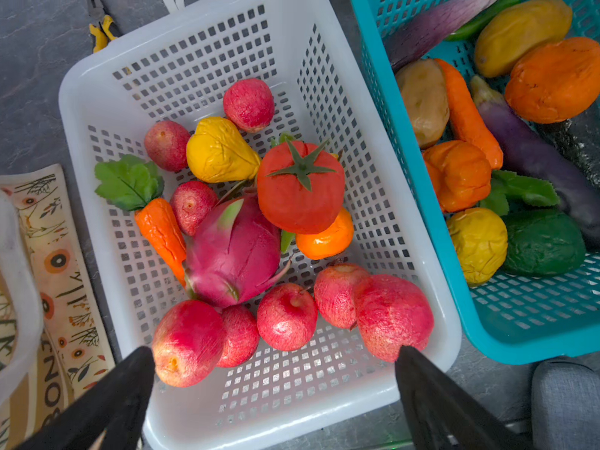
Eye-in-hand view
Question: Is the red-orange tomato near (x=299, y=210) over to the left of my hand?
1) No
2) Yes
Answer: 1

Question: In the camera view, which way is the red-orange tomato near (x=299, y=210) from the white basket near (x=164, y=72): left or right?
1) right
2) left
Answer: 1

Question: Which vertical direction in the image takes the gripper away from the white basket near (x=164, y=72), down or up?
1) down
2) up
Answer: 1

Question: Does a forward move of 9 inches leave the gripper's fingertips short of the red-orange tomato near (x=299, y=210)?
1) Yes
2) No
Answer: 2

